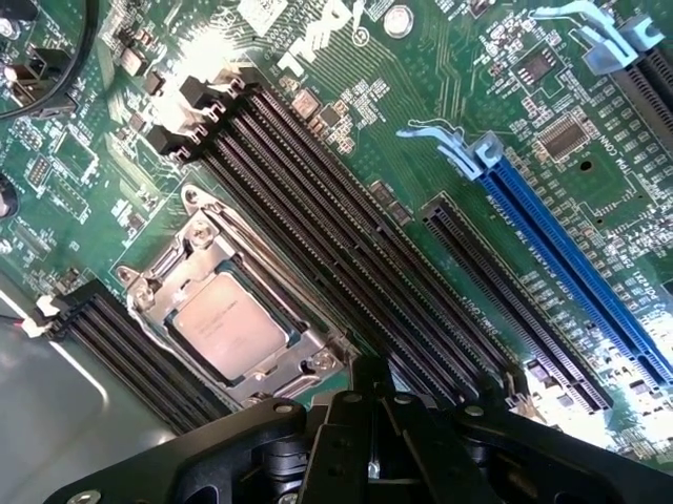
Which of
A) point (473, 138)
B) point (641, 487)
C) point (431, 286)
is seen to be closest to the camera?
point (641, 487)

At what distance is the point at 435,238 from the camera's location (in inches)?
5.48

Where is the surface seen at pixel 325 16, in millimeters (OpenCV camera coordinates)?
(-3, -71, 121)

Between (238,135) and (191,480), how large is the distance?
105 millimetres

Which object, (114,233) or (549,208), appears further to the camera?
(114,233)

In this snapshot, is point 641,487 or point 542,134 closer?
point 641,487

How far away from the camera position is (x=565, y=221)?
0.126m

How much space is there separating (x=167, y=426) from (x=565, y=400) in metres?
0.195

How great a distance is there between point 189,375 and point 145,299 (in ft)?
0.148

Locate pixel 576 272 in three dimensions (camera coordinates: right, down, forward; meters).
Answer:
(0.071, 0.005, 0.121)

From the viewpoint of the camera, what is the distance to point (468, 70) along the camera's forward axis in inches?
4.60

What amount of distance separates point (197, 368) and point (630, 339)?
0.171m

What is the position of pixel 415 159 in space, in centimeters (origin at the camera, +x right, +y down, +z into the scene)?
(2.5, -3.1, 13.1)

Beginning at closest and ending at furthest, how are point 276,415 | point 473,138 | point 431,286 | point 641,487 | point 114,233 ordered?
point 641,487, point 276,415, point 473,138, point 431,286, point 114,233

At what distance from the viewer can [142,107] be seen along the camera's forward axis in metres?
0.150

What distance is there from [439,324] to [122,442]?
6.76 inches

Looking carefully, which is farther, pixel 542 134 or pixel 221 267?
pixel 221 267

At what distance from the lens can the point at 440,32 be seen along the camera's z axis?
0.377ft

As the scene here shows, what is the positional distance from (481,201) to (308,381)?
0.101 meters

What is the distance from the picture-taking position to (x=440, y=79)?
4.72 inches

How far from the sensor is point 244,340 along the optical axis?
171 millimetres

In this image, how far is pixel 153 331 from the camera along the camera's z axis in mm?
189

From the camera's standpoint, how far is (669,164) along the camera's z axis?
0.371ft
